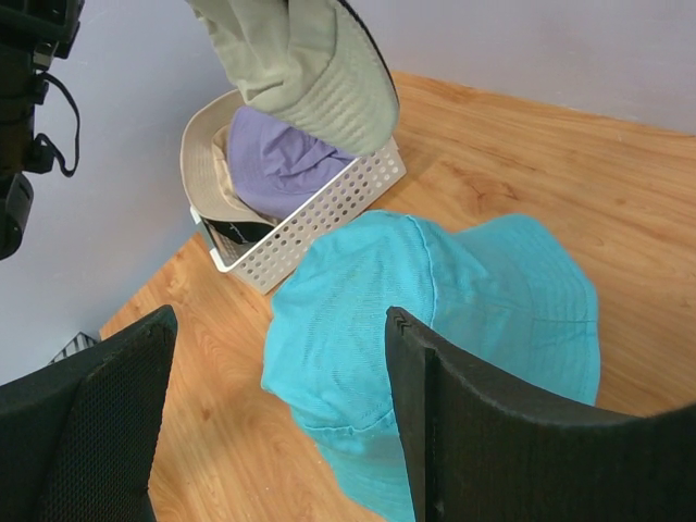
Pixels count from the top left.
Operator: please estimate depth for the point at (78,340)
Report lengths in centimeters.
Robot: 83.2
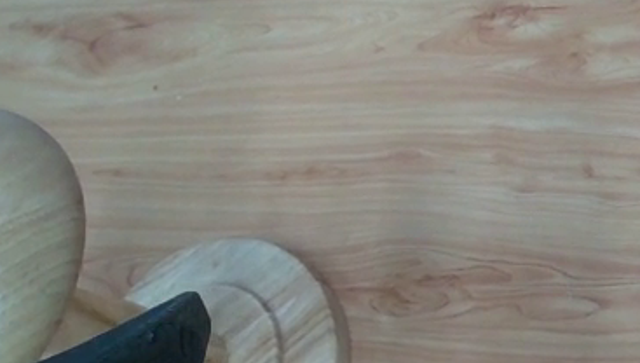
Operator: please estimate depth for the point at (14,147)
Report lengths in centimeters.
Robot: 27.4
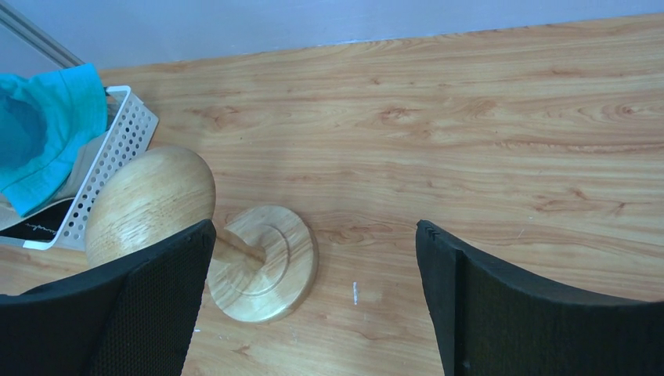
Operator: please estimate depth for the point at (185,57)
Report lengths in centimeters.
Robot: 70.1
